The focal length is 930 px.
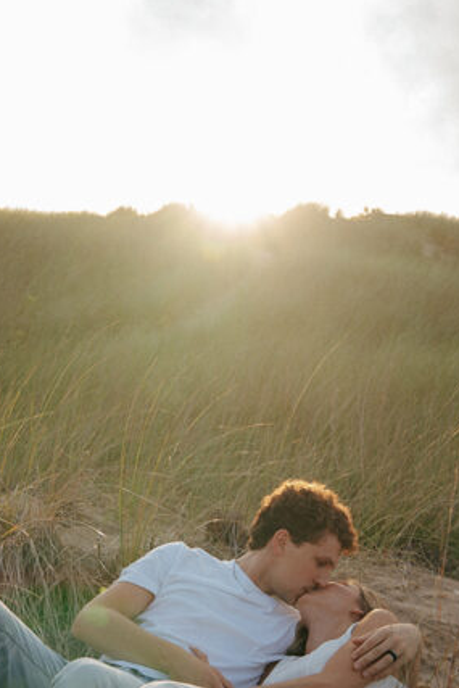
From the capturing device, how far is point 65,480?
173 inches

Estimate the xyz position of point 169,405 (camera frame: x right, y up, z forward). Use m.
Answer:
(-0.38, -0.39, 5.79)

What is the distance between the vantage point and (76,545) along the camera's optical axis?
391cm

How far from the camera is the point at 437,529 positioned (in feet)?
16.0

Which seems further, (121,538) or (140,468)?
(140,468)

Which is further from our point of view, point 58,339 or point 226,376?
point 58,339

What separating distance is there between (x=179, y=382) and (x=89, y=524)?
93.3 inches

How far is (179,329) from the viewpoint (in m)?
9.23

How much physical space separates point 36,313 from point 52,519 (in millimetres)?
5872

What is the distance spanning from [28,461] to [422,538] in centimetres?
207

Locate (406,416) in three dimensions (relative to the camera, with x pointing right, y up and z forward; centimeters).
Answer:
(114, -49, 613)

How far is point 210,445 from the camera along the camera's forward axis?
17.3 ft

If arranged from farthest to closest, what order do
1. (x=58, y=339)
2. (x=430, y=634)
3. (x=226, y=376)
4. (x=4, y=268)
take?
(x=4, y=268)
(x=58, y=339)
(x=226, y=376)
(x=430, y=634)

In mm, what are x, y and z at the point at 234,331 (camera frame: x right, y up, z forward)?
(34, 108, 9210)

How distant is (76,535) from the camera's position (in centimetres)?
398

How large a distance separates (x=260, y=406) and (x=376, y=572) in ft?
5.95

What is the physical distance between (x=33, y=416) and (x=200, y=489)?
37.7 inches

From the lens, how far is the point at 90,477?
15.2 feet

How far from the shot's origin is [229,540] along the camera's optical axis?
434cm

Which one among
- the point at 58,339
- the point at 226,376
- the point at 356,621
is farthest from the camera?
the point at 58,339

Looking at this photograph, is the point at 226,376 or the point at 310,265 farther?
the point at 310,265

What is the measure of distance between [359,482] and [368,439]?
0.60 meters

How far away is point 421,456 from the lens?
5.43m
